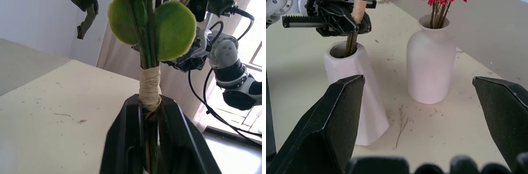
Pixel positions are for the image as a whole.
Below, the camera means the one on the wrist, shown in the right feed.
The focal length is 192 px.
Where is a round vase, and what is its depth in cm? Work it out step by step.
Location: (431, 65)
Endpoints: (406, 59), (455, 59)
Span in pixels = 455 - 406 = 49 px
Actual span ≈ 7.4 cm
Distance = focal length × actual span / span in pixels = 192 × 7.4 / 49 = 29.0 cm
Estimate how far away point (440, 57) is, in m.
0.274
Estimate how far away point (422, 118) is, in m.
0.313
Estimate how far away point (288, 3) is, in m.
0.272
